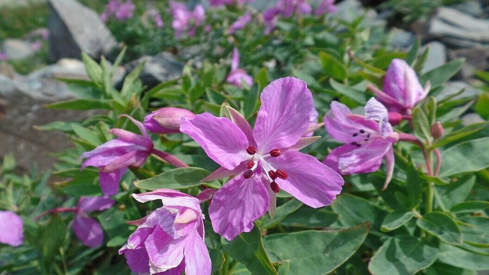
### What's the distance to the purple flower at pixel <262, 158> from the camera position? Tell me briefly.
13.1 centimeters, roughly.

### Work out how far the green leaf at pixel <314, 250> is from the spot at pixel <260, 141>. Tell me briefly.
~5.0 centimeters

### What depth does the camera see the pink petal at pixel <282, 114> at? Tell me briefly.
13.0 centimeters or so.

### How far is the purple flower at pixel <262, 158> from the reddish stem at pixel <169, 158>? Tell me briefly.
Close to 3.4 centimeters.

### Give me the range from the camera to the spot at pixel <347, 141>. Tell me briefly.
Around 15.8 centimeters.

### how far between the pink petal at pixel <282, 114> and the flower bud at pixel <166, 119>
Tell me briefly.
Estimated: 3.8 centimeters.

